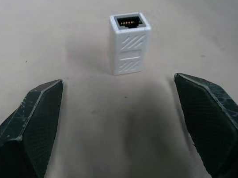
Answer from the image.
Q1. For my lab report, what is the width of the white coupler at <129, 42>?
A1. 19mm

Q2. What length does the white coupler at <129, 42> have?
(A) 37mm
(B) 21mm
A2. A

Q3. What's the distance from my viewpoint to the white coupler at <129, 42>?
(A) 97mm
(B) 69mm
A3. A

